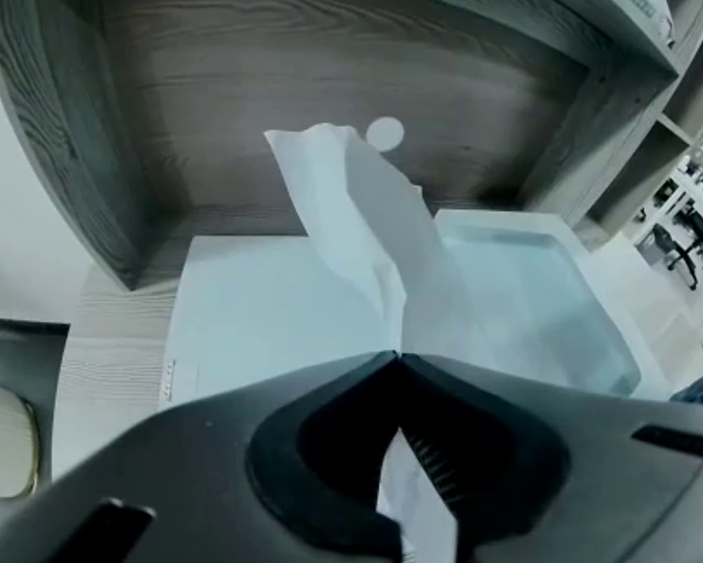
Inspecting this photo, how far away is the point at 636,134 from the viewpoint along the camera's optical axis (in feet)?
0.607

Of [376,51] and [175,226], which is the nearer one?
[376,51]

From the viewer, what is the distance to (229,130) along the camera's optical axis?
25.7 cm

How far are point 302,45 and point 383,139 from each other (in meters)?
0.149

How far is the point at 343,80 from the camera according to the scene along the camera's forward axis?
227 millimetres

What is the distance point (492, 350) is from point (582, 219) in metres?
0.466

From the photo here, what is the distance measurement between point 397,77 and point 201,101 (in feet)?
0.704

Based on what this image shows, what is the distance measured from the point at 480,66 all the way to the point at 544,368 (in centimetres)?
36.6

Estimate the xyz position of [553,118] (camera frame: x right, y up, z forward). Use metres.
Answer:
(0.315, 0.248, 0.283)

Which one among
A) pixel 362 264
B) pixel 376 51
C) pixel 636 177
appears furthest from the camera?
pixel 636 177

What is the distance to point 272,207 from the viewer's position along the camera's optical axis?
0.359 m

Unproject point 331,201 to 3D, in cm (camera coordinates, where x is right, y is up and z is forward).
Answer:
(-1.0, 3.8, 12.4)

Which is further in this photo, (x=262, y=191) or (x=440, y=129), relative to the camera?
(x=262, y=191)

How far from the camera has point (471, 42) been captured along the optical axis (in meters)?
0.193

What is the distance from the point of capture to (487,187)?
1.320 feet

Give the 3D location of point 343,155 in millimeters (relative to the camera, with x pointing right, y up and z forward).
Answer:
(-5, 64, 124)

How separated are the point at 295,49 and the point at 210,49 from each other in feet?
0.273

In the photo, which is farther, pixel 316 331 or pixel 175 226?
pixel 175 226

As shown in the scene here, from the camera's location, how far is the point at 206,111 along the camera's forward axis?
233 mm

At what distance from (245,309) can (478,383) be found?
9.20 inches

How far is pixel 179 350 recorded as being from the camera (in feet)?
0.759

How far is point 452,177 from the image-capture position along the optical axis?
14.64 inches

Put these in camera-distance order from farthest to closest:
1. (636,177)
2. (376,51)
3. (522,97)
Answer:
(636,177)
(522,97)
(376,51)
